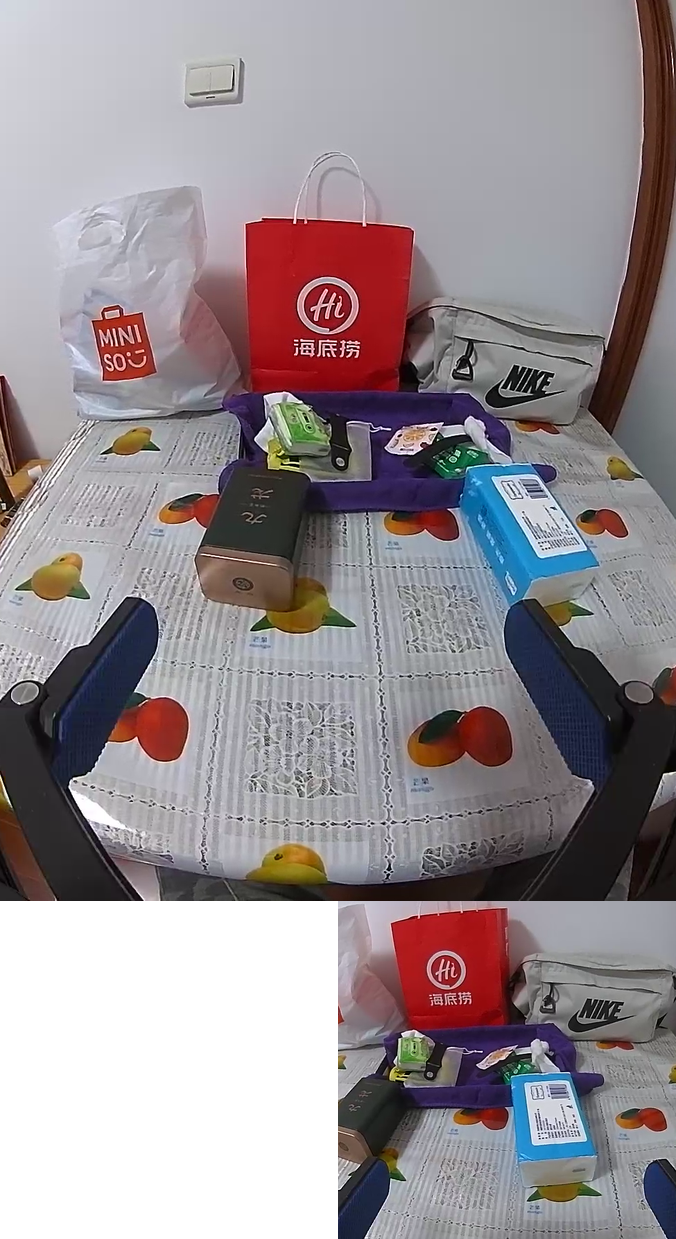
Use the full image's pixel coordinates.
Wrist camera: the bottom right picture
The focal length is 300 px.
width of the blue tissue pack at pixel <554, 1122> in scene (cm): 8.8
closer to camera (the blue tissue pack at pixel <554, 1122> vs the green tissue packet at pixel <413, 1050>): blue tissue pack
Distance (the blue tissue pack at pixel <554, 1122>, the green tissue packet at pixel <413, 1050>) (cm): 28.1
